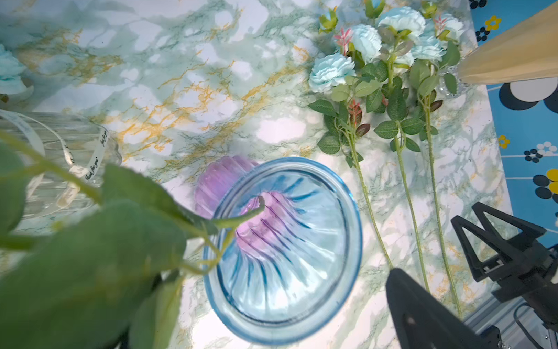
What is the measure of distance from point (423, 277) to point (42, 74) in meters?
0.691

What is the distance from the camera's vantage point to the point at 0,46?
0.215 m

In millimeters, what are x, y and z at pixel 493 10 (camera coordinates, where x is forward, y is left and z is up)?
(563, -542, 390)

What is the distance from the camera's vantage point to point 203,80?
12.62 inches

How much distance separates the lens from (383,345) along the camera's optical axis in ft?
1.519

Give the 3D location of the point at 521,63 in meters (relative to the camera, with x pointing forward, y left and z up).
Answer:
(0.378, -0.400, 0.172)

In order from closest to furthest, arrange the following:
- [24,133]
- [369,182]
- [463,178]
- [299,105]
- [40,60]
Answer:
[24,133], [40,60], [299,105], [369,182], [463,178]

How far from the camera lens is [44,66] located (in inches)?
9.92

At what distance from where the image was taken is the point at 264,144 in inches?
14.19

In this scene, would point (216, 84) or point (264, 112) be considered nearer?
point (216, 84)

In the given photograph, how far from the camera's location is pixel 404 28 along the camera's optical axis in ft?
1.169

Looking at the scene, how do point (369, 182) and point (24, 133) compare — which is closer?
point (24, 133)

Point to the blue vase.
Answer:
(283, 250)

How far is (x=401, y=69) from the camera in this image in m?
0.437

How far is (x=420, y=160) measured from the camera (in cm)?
49.1

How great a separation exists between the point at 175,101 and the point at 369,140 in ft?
1.123

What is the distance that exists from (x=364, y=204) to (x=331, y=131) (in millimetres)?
144

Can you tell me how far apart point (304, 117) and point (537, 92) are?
596 millimetres
